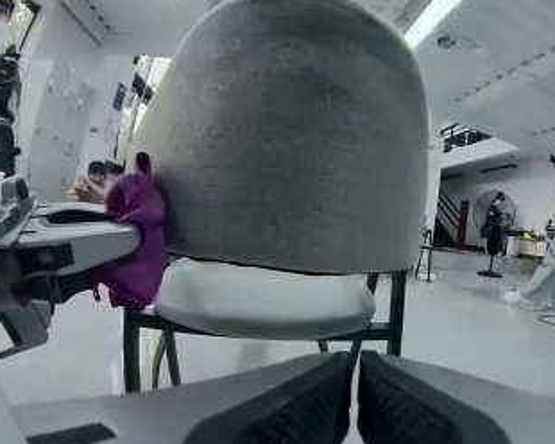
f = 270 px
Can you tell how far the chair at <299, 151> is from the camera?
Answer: 0.25m
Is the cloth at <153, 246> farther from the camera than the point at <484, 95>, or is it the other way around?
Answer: The point at <484, 95>
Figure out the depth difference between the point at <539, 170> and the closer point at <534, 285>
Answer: 2.17m
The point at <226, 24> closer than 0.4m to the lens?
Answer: Yep
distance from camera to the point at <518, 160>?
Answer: 4.46m
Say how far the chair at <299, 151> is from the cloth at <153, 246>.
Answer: 0.16m
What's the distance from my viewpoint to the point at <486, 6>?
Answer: 1.69m
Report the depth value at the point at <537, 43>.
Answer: 1.76m
